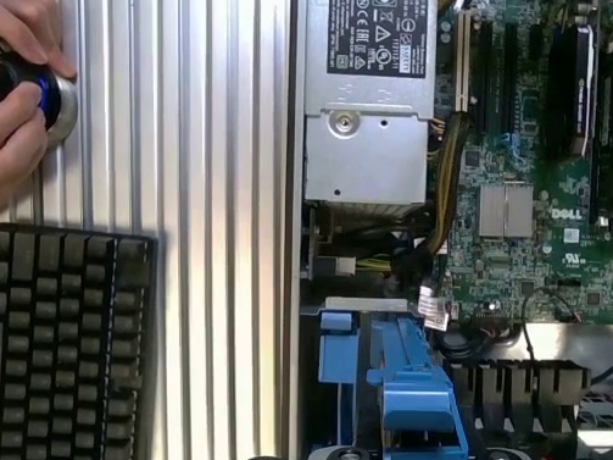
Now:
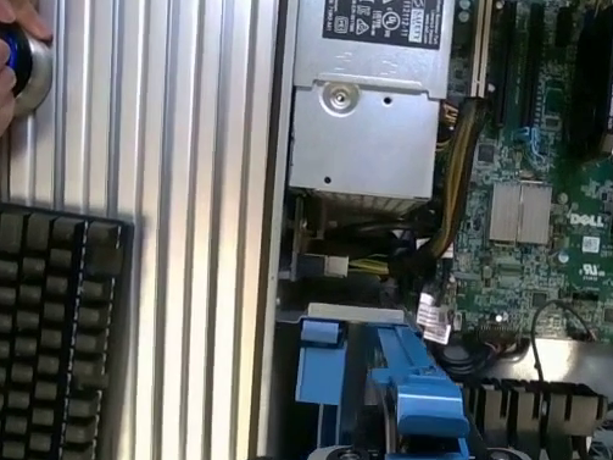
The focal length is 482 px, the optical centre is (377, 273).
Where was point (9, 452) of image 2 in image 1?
[56, 450]
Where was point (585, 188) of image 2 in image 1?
[563, 185]
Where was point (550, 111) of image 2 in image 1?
[527, 118]
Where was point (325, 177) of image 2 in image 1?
[335, 190]
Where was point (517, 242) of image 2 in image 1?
[504, 236]
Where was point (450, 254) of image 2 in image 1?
[444, 250]
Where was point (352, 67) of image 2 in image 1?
[353, 97]
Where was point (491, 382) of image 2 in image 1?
[487, 362]
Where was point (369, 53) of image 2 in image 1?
[367, 84]
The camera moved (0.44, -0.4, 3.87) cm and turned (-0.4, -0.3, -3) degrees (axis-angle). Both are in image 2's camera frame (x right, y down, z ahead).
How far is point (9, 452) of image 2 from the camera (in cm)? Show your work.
Match in image 1: (56, 450)
Lens distortion: small
Without the rotation = (56, 450) rotated by (0.4, 0.3, 3) degrees = (52, 429)
Parallax in x = 52 - 9 = 43 px
Pixels from centre = 52 - 377 = -325 px
Depth = (focal length * move right - pixels from centre * move ahead) / parallax = (482 * 0.44 - (-325) * 3.87) / 43 = (212.08 - (-1257.75)) / 43 = 1469.83 / 43 = 34.2 cm
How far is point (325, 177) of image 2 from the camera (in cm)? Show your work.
Match in image 1: (335, 190)
Lens distortion: small
Without the rotation = (335, 190) rotated by (0.4, 0.3, 3) degrees = (342, 185)
Parallax in x = 342 - 325 = 17 px
Pixels from centre = 342 - 377 = -35 px
Depth = (focal length * move right - pixels from centre * move ahead) / parallax = (482 * 0.44 - (-35) * 3.87) / 17 = (212.08 - (-135.45)) / 17 = 347.53 / 17 = 20.4 cm
